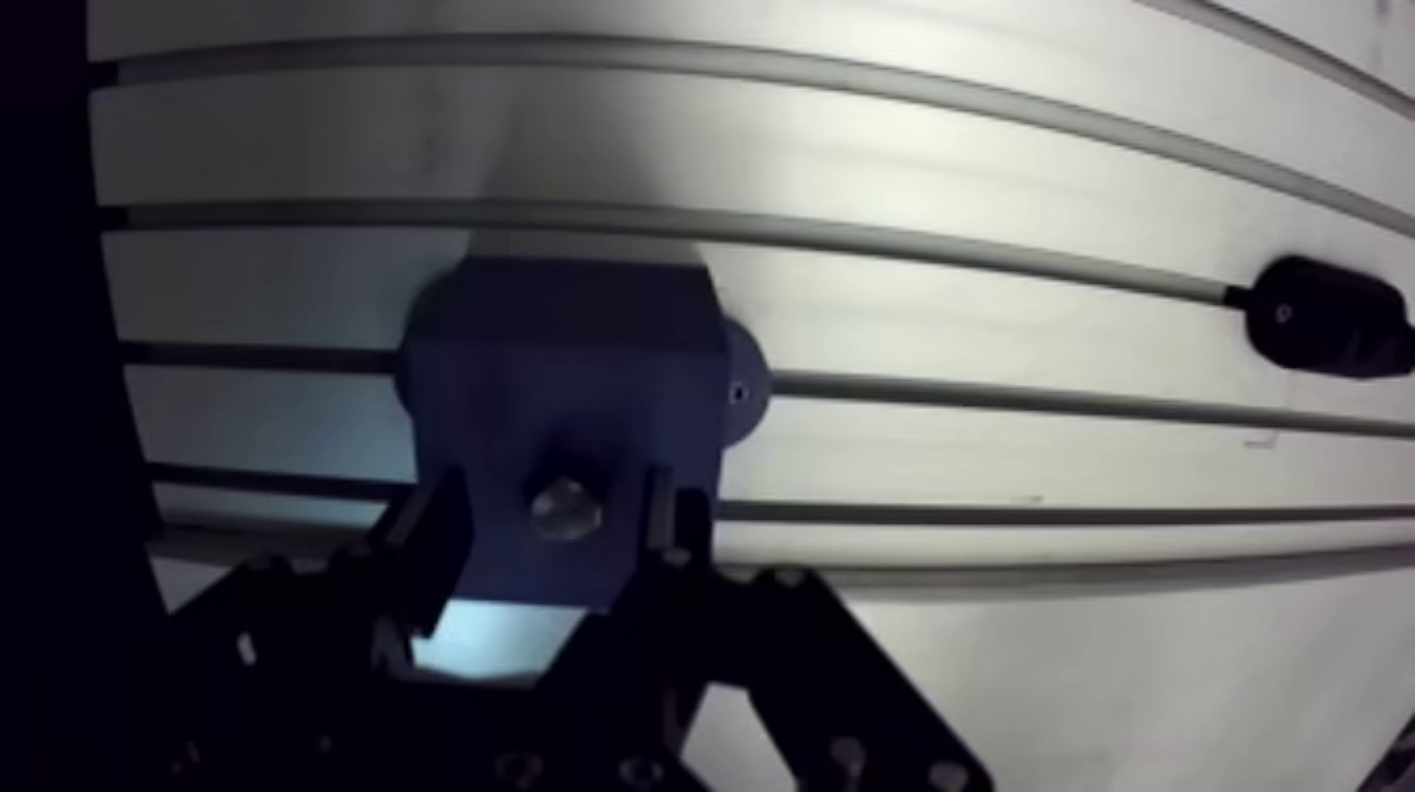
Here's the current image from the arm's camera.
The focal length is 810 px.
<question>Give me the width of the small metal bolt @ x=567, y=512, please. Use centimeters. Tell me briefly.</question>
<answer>The breadth of the small metal bolt @ x=567, y=512 is about 1.6 cm.</answer>
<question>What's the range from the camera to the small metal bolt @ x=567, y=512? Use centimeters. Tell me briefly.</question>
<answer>The small metal bolt @ x=567, y=512 sits 18.5 cm from the camera.</answer>
